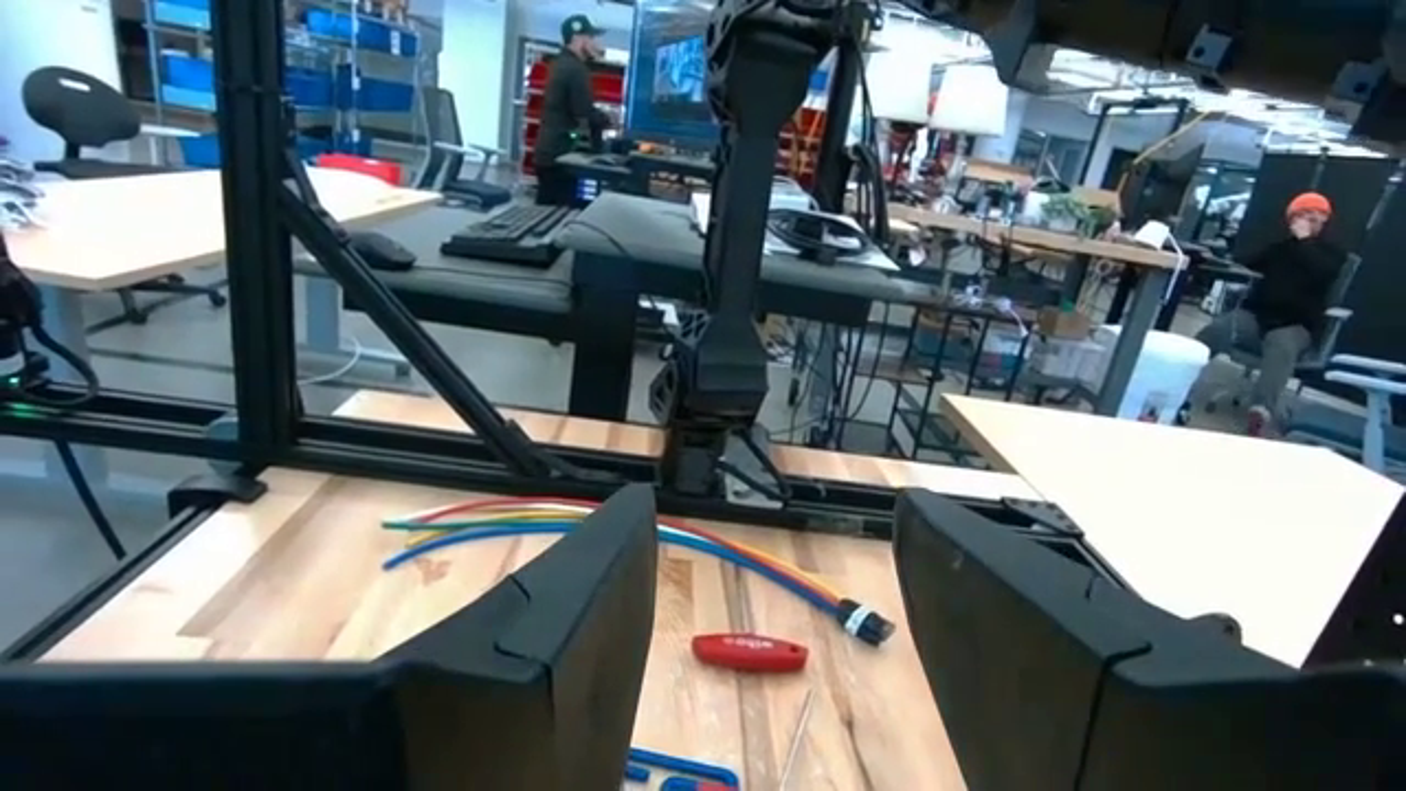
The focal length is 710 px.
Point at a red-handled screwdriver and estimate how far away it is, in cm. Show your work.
Pixel: (739, 651)
Opposite edges: (693, 652), (807, 652)
Span in the image = 807 - 693 = 114 px
Actual span ≈ 7.6 cm
Depth = focal length × actual span / span in the image = 710 × 7.6 / 114 = 47.3 cm
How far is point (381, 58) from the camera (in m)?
4.306
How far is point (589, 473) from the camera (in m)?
0.637
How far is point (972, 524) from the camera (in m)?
0.089
